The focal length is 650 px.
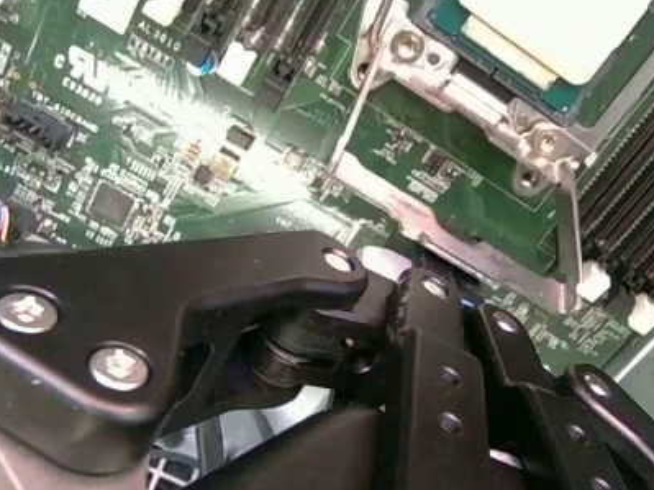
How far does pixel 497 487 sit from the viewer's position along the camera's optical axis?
3.28 inches

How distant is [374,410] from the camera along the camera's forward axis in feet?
0.29

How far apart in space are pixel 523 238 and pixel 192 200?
10.2cm

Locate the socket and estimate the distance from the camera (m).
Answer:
(548, 143), 0.179 m

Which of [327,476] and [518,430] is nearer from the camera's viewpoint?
[327,476]

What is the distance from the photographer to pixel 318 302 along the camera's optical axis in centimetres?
11.2

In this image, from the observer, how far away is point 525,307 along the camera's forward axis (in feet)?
0.67

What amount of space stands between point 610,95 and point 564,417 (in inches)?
4.51

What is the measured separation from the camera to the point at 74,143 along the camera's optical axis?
197mm

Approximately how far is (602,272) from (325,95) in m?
0.09

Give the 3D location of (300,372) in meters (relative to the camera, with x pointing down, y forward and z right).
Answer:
(0.022, 0.113, -0.004)

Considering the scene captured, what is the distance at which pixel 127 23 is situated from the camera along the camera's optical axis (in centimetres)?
18.2

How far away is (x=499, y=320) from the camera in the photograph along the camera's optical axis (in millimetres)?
127

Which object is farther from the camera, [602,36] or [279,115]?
[279,115]

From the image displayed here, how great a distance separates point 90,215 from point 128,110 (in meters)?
0.04

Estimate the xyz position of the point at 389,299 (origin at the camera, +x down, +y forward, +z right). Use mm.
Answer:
(11, 126, 12)

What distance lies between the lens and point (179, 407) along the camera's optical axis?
0.314ft

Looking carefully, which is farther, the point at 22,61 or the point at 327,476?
the point at 22,61
